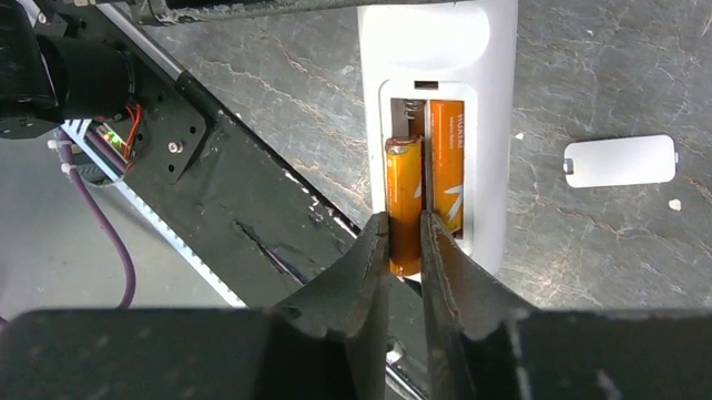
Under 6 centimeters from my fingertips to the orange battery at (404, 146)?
yes
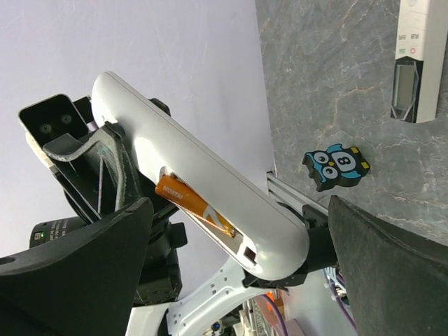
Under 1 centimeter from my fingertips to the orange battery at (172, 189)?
no
